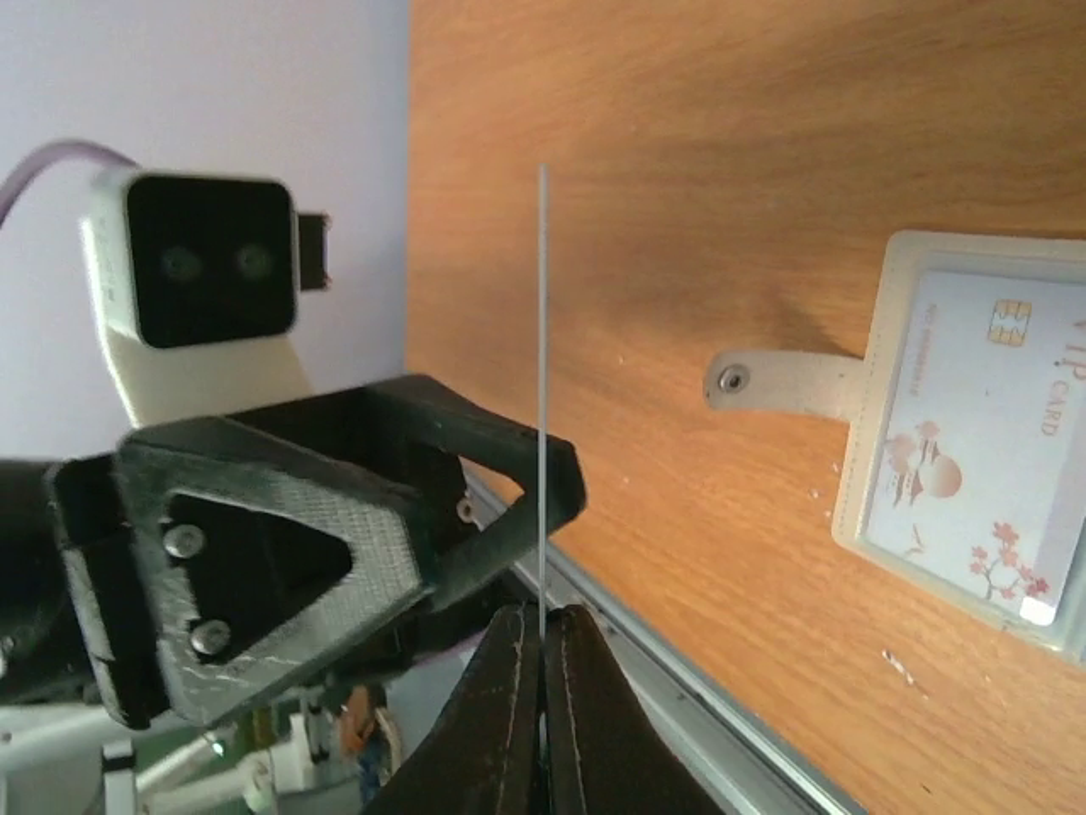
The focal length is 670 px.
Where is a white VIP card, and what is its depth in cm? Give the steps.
Pixel: (978, 501)
Edges: (963, 588), (1019, 279)
Size in the image = √((1019 − 963)² + (588 − 279)²) = 314 px
Real size ≈ 8.6 cm
Distance = focal length × real size ÷ size in the image = 670 × 8.6 ÷ 314 = 18.4 cm
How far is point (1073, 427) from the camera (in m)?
0.161
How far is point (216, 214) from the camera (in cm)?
16.5
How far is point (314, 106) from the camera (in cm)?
63.6
